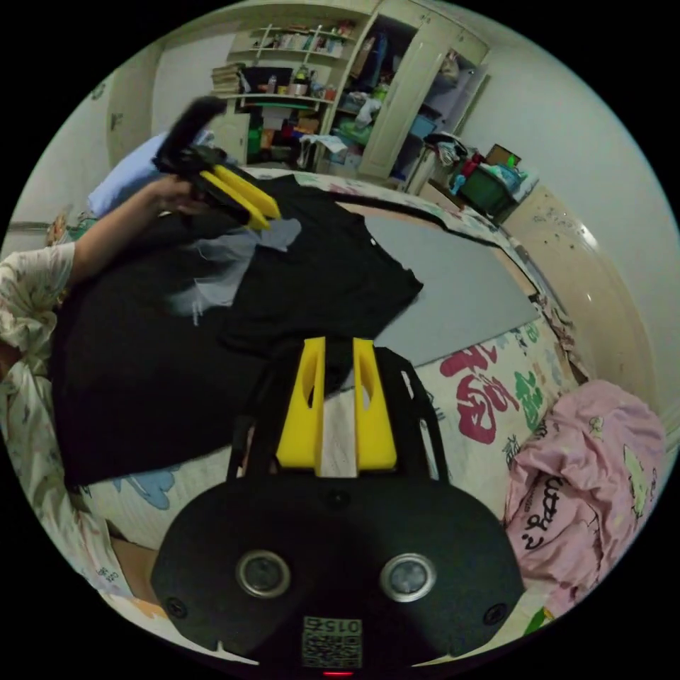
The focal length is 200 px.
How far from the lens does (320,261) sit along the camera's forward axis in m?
0.573

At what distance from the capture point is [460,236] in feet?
3.866

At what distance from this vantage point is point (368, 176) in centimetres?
322.9

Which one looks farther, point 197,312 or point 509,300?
point 509,300

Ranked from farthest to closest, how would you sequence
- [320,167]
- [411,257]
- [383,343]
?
[320,167]
[411,257]
[383,343]

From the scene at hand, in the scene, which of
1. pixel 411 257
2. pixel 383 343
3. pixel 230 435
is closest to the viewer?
pixel 230 435

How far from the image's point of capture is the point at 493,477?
1.305 feet

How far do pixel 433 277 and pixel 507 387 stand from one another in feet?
1.661

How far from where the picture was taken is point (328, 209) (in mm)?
744

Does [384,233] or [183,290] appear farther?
[384,233]

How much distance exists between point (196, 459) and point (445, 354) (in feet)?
2.145

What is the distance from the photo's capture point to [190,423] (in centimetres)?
29.5

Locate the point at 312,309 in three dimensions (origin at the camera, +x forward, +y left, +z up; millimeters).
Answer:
(482, 61, 94)

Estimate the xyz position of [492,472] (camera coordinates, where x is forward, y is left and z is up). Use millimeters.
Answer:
(405, -435, -349)

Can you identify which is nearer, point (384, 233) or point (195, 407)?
point (195, 407)

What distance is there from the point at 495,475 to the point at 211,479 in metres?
0.696

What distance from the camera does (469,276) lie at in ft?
2.809

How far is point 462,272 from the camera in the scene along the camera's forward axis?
851 millimetres

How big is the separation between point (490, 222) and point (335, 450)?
282.4 centimetres

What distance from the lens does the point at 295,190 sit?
782mm

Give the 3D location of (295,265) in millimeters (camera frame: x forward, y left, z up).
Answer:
(537, 119, 233)

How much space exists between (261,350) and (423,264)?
0.717m

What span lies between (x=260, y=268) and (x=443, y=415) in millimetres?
612
